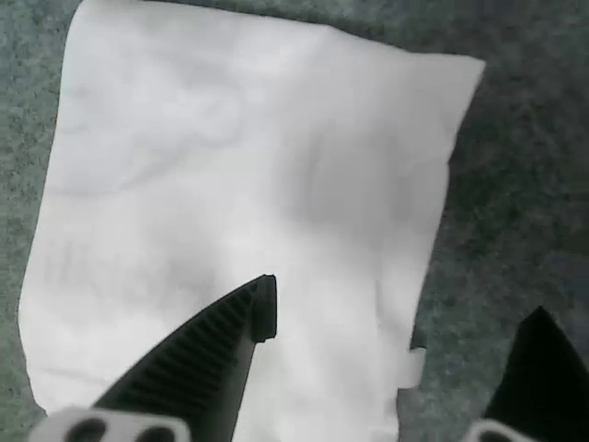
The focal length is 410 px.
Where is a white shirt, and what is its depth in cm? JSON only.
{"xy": [239, 194], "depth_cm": 17.0}
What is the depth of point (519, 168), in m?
0.150
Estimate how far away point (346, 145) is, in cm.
15.8
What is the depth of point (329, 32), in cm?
15.9
